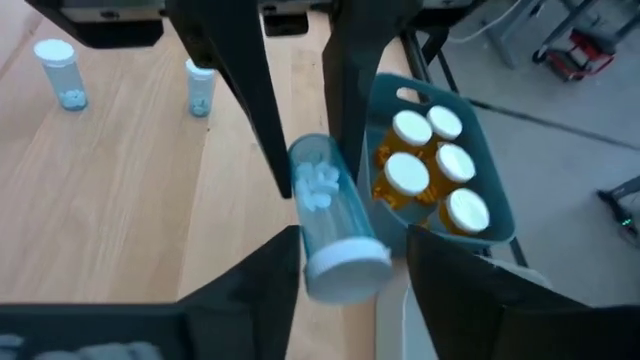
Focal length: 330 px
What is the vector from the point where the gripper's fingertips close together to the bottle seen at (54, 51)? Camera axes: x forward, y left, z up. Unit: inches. (6.1, 9.1, 5.0)
